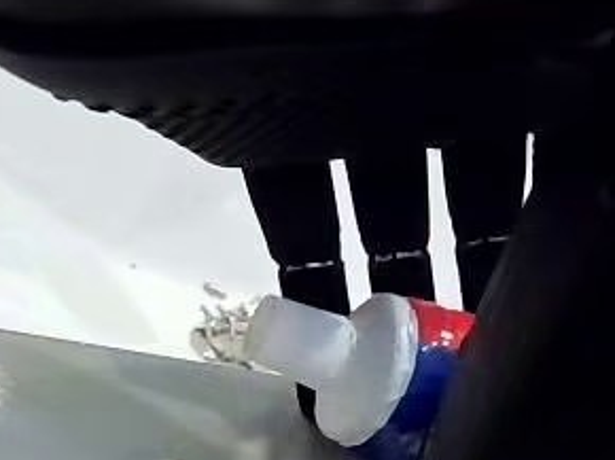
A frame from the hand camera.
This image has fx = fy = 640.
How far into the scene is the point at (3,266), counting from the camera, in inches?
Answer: 14.4
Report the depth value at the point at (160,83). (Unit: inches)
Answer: 2.7
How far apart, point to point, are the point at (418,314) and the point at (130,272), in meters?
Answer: 0.326
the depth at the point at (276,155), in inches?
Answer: 3.6
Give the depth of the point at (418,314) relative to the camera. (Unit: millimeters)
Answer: 111
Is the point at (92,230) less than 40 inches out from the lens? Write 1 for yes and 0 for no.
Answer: 1
